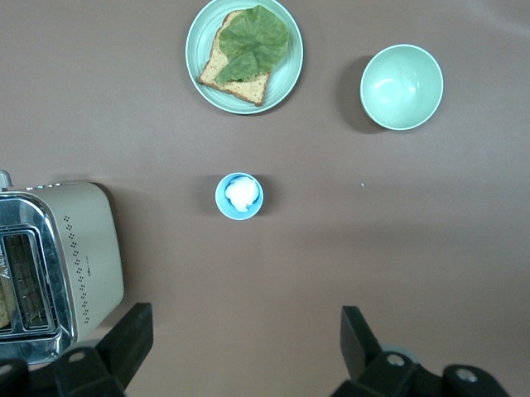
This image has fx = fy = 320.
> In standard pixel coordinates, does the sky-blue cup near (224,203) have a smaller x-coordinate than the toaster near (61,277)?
no
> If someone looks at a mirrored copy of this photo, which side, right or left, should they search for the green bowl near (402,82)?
left
